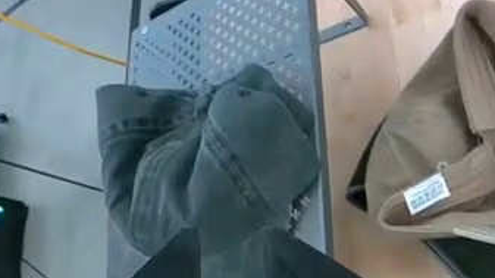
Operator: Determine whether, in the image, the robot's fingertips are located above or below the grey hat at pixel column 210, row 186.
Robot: below
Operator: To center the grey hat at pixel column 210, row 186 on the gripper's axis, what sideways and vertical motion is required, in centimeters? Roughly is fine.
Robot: right by 1 / down by 6
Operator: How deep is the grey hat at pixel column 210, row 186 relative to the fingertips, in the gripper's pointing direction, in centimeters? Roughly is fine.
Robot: 18
